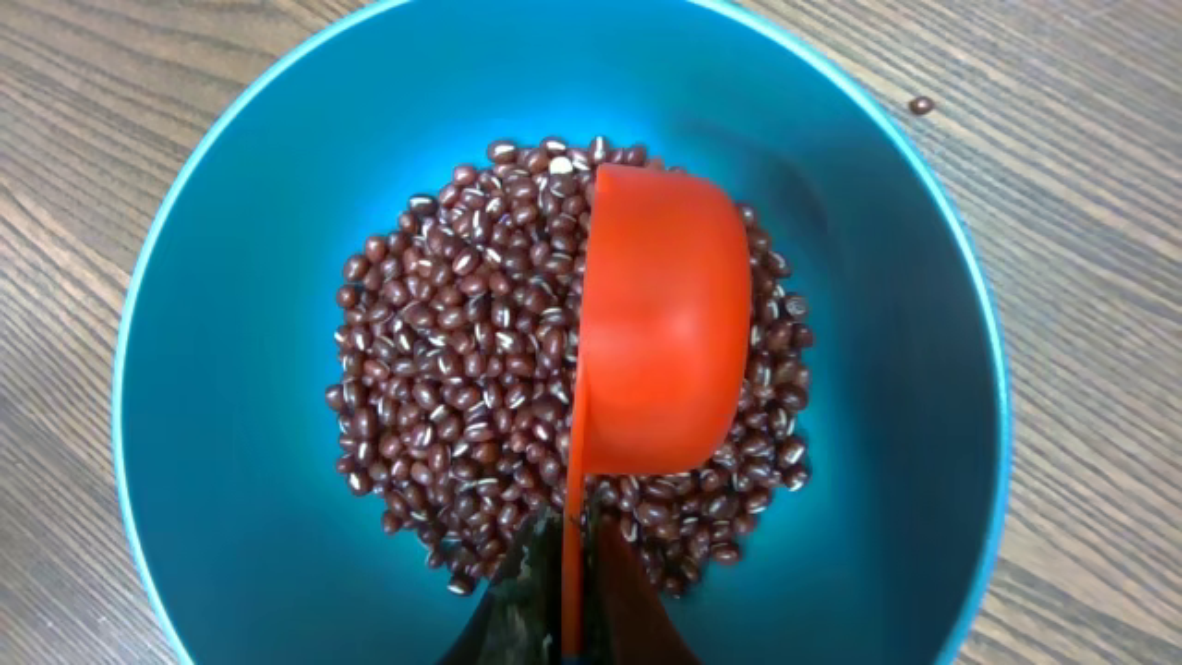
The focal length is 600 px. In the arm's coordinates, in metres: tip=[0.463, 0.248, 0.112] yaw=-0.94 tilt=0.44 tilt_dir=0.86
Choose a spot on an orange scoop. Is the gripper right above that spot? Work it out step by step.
Orange scoop: at (667, 279)
Going straight down, the gripper lands at: (611, 462)
Error right in the image ≈ 0.013 m
Error up in the image ≈ 0.043 m
Image right, in the arm's axes = (cos(yaw), sin(yaw)) = (cos(-0.94), sin(-0.94)) = (0.590, -0.808)
Image up, in the arm's axes = (-sin(yaw), cos(yaw)) = (0.808, 0.590)
Move = error right · image right + error up · image up = 0.013 · (0.590, -0.808) + 0.043 · (0.808, 0.590) = (0.042, 0.015) m
New position = tip + move = (0.463, 0.248) + (0.042, 0.015) = (0.505, 0.263) m
Length of the move = √(0.042² + 0.015²) = 0.045 m
Lined up (within 0.02 m)? 0.045 ≥ 0.02, so no
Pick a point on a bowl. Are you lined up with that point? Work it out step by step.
Bowl: at (281, 582)
Going straight down, the gripper lands at: (611, 462)
Error right in the image ≈ -0.075 m
Error up in the image ≈ -0.025 m
Image right, in the arm's axes = (cos(yaw), sin(yaw)) = (cos(-0.94), sin(-0.94)) = (0.590, -0.808)
Image up, in the arm's axes = (-sin(yaw), cos(yaw)) = (0.808, 0.590)
Move = error right · image right + error up · image up = -0.075 · (0.590, -0.808) + (-0.025) · (0.808, 0.590) = (-0.064, 0.046) m
New position = tip + move = (0.463, 0.248) + (-0.064, 0.046) = (0.399, 0.294) m
Length of the move = √((-0.064)² + 0.046²) = 0.079 m
Lined up (within 0.02 m)? 0.079 ≥ 0.02, so no
